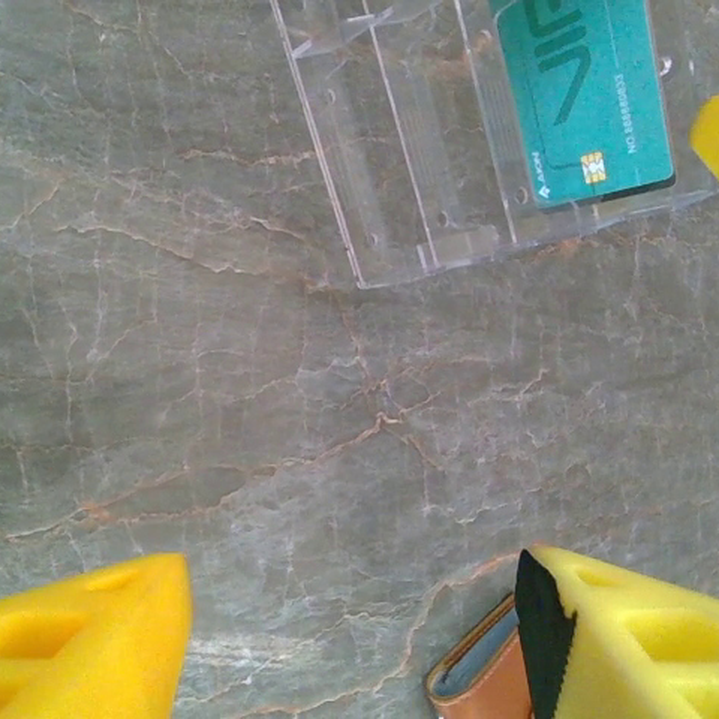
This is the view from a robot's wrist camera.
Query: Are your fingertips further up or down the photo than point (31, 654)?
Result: up
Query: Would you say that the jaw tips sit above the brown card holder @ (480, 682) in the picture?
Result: yes
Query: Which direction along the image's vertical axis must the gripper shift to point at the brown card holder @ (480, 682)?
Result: down
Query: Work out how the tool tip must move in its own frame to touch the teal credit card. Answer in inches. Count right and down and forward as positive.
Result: [3.2, -3.1, 6.7]
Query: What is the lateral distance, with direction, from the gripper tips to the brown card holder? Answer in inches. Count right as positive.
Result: 2.4
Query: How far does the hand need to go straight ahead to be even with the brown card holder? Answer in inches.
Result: 4.5
